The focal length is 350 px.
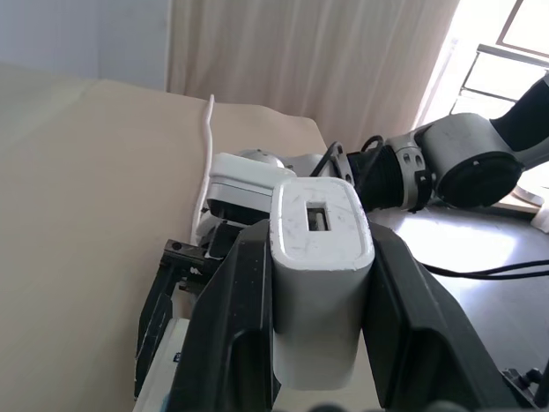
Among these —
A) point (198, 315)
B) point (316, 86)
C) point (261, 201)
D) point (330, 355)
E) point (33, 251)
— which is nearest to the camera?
point (198, 315)

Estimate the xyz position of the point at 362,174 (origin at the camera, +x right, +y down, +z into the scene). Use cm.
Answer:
(7.8, -2.8, 30.7)

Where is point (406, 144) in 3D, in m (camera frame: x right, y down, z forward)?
(0.121, -0.057, 0.317)

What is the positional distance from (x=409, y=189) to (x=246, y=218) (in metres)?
0.177

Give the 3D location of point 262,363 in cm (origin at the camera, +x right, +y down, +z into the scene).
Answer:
(-0.2, 2.8, 6.2)

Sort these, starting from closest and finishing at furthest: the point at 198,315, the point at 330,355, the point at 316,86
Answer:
the point at 198,315 → the point at 330,355 → the point at 316,86

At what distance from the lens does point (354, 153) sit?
332 millimetres

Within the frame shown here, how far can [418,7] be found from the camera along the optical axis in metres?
1.410

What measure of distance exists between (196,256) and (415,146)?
0.713 ft

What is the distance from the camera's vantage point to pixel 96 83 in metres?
0.660

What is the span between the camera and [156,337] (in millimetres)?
202

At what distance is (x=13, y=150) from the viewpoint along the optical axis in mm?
413

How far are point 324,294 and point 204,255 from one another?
16.1 centimetres

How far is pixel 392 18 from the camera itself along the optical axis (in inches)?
56.05

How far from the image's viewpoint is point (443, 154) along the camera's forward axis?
29.7 centimetres

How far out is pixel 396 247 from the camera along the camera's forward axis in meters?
0.078

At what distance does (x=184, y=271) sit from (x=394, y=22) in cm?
155.1

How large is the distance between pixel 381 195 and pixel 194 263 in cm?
17.9

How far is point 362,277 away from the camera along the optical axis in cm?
7.2

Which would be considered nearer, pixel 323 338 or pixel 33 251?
pixel 323 338

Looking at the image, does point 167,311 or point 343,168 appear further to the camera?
point 343,168

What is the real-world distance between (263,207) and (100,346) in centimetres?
14.7

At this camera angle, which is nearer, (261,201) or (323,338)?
(323,338)
